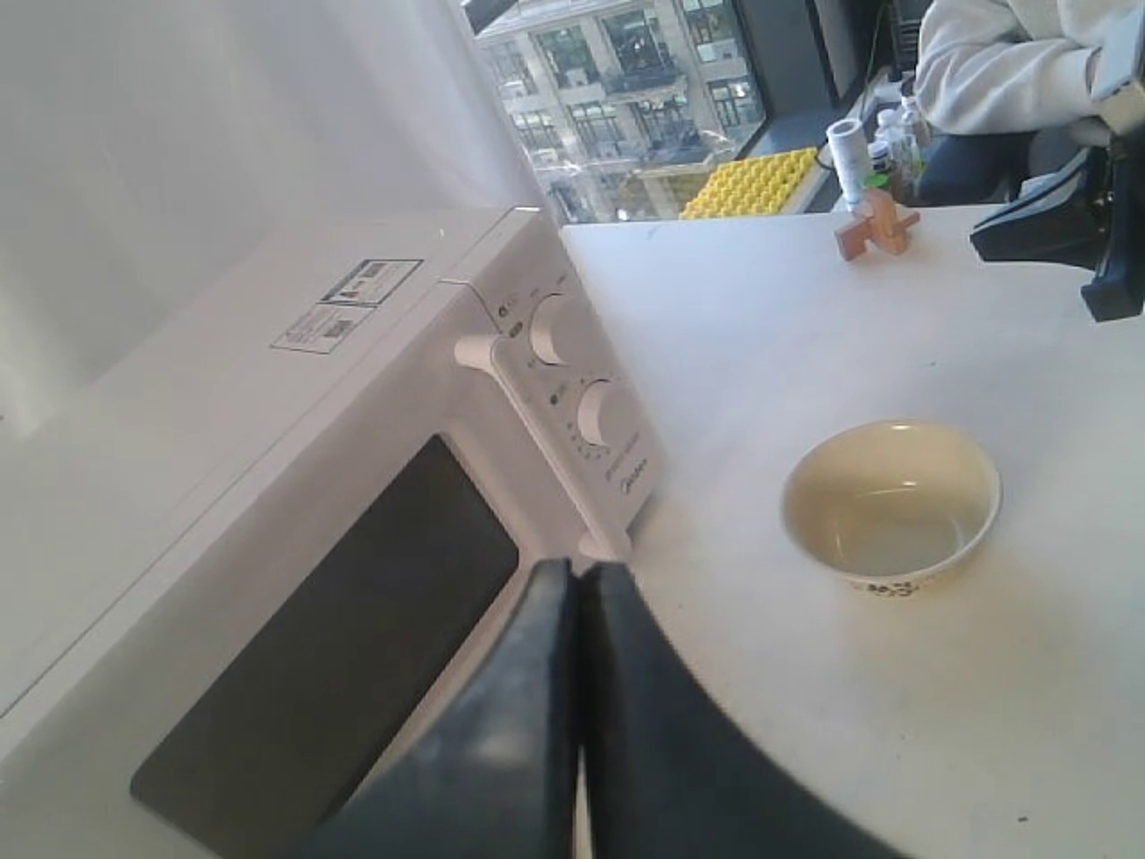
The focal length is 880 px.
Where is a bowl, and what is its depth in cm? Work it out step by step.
Position in the image: (891, 501)
Edge pixels: (841, 575), (941, 424)
Span in pixels = √((941 − 841)² + (575 − 424)²) = 181 px
Real span ≈ 11.0 cm
Distance = focal length × real span ÷ span in pixels = 880 × 11.0 ÷ 181 = 53.5 cm
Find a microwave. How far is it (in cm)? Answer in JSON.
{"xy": [276, 532], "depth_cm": 43.2}
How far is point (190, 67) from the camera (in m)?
0.859
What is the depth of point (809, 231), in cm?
88.5
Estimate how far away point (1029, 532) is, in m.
0.523
